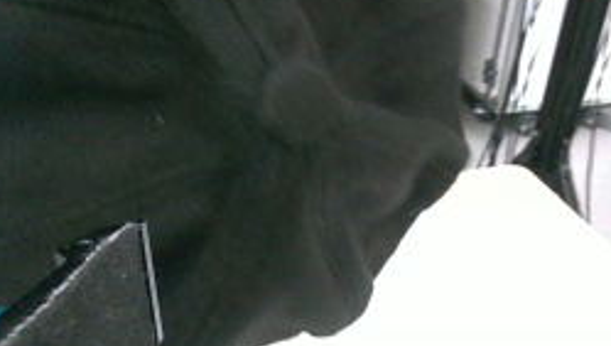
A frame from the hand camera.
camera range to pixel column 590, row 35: 1.36 metres.
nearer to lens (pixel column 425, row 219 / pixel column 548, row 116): Pixel column 425, row 219.
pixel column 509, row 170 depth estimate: 0.76 metres.
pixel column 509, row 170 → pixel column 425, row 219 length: 0.19 metres.
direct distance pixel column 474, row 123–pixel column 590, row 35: 1.05 metres.
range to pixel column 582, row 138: 2.29 metres.
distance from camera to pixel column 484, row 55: 2.31 metres.
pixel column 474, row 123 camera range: 2.40 metres.
